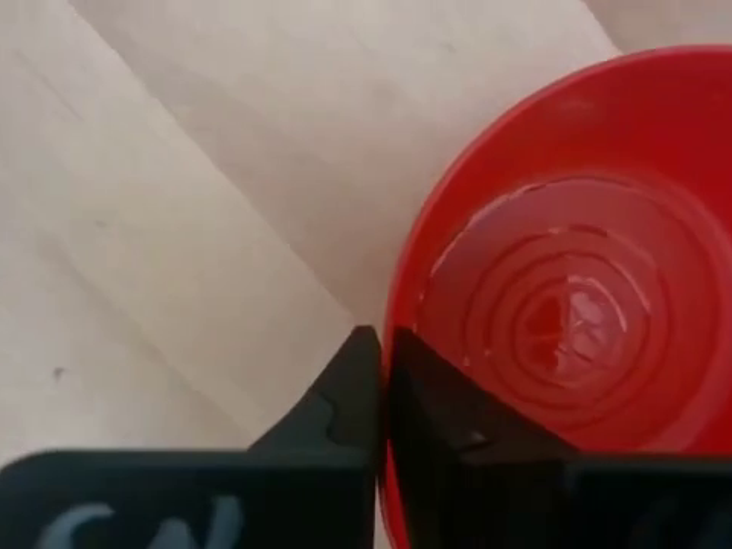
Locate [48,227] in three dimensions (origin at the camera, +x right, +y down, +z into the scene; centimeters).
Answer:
(-9.3, -1.4, 13.8)

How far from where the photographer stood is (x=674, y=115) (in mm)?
108

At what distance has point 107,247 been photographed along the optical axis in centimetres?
14.0

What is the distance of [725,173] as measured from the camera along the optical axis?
0.389ft

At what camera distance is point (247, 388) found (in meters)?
0.15

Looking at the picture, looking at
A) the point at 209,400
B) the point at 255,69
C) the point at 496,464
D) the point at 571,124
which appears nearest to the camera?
the point at 496,464

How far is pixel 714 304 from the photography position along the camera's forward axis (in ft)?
0.44

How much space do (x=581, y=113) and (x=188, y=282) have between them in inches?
4.37

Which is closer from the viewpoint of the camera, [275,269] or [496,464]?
[496,464]

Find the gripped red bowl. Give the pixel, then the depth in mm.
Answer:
(568, 305), 134 mm

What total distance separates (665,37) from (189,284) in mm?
147

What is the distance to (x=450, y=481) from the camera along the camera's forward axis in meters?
0.07

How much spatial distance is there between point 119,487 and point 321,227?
11.3cm

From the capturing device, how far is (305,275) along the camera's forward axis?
0.14 meters

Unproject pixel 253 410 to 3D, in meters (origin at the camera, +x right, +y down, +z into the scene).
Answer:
(-0.035, 0.043, 0.153)

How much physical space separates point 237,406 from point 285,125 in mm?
86

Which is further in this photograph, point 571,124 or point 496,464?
point 571,124

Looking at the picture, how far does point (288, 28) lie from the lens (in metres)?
0.13
